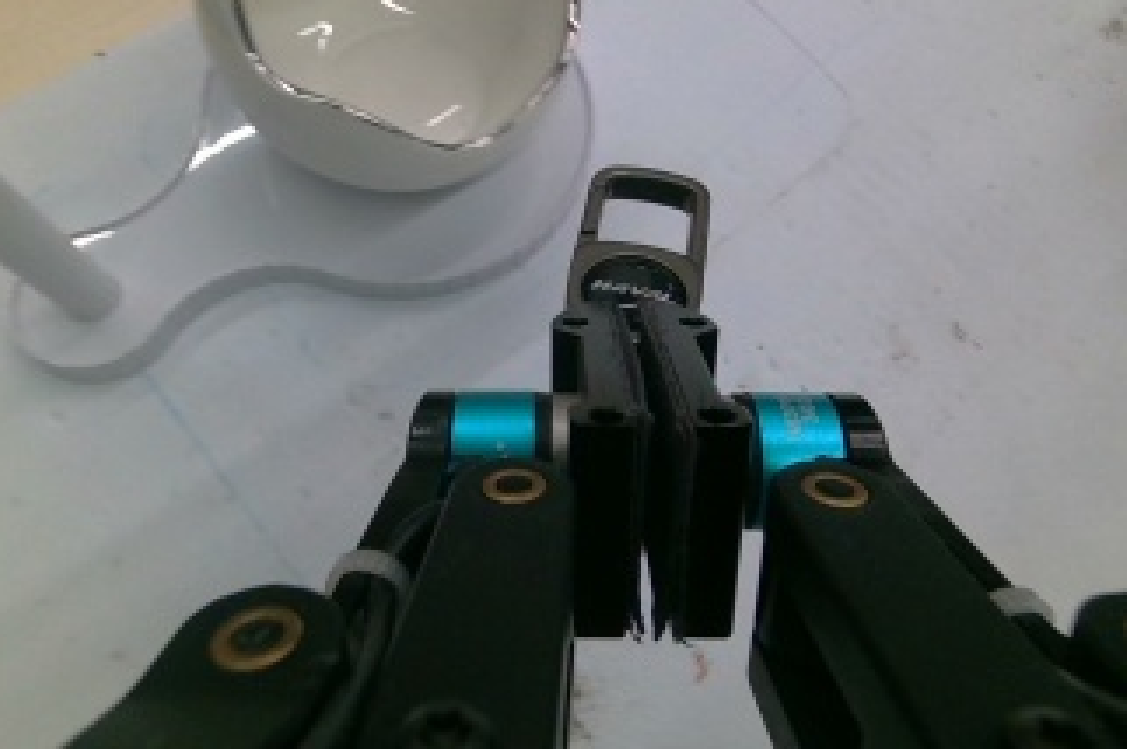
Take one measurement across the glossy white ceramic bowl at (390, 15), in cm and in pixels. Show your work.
True span ~ 12.4 cm
Opposite edges: (211, 50), (572, 50)
Span in pixels = 572 - 211 = 361 px
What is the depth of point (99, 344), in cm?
27.9
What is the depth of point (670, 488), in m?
0.086
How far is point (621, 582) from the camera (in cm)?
8.5
